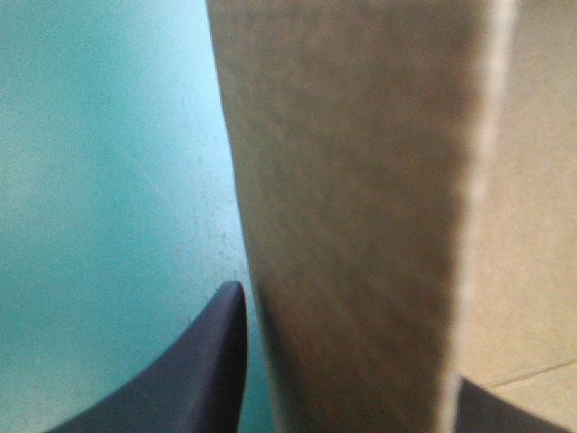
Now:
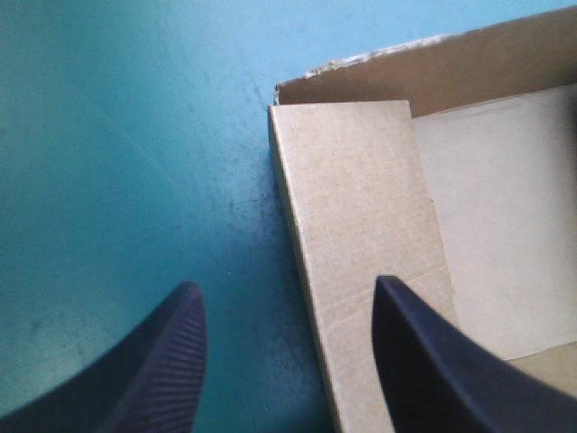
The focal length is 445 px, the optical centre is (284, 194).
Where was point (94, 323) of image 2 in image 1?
[98, 324]
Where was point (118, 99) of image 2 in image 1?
[145, 148]
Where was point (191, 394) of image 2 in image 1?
on the gripper
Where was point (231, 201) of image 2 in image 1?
[223, 233]
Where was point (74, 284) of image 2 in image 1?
[87, 290]
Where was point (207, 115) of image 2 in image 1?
[212, 165]
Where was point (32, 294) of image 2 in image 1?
[51, 295]
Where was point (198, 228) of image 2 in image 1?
[195, 252]
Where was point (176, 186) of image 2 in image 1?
[181, 217]
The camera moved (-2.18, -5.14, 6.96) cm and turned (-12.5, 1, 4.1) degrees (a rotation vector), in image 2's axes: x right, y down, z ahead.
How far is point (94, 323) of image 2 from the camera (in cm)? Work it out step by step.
In image 1: (98, 324)
Lens distortion: small
Corrected for the turn = (98, 324) rotated by (12.5, -1, -4.1) degrees = (103, 237)
Shift in y = 237 - 323 = -86 px
Pixels from centre = 237 - 194 = 43 px
Depth = (focal length * move down - pixels from centre * move ahead) / shift = (445 * (-5.14) - 43 * 6.96) / (-86) = (-2287.3 - 299.28) / (-86) = -2586.58 / (-86) = 30.1 cm
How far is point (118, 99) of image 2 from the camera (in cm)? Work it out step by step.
In image 1: (145, 148)
Lens distortion: small
Corrected for the turn = (145, 148) rotated by (12.5, -1, -4.1) degrees = (123, 57)
Shift in y = 57 - 99 = -42 px
Pixels from centre = 57 - 194 = -137 px
Depth = (focal length * move down - pixels from centre * move ahead) / shift = (445 * (-5.14) - (-137) * 6.96) / (-42) = (-2287.3 - (-953.52)) / (-42) = -1333.78 / (-42) = 31.8 cm
